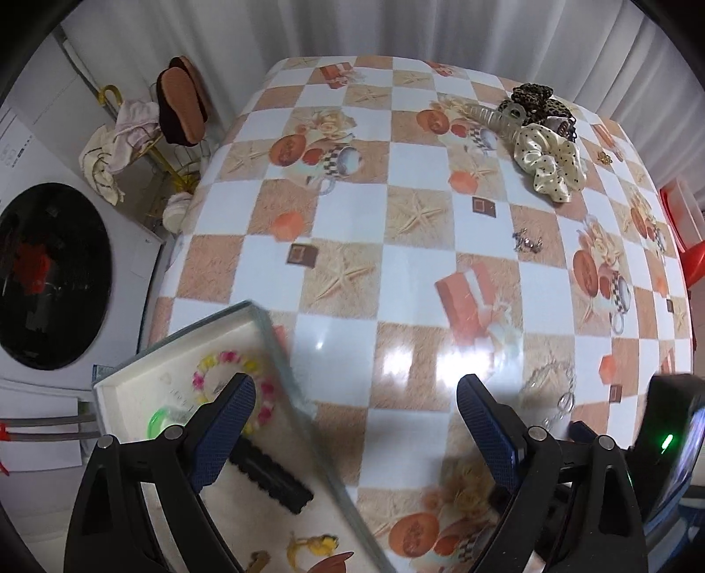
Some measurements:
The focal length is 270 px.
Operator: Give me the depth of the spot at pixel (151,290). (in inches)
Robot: 32.2 inches
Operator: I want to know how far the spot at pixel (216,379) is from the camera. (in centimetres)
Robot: 19.1 centimetres
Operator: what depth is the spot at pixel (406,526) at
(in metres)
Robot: 0.161 metres
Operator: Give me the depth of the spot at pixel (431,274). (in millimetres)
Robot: 215 millimetres
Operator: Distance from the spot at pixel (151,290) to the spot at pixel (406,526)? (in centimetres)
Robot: 106.8 centimetres
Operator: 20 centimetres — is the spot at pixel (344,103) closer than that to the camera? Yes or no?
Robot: no
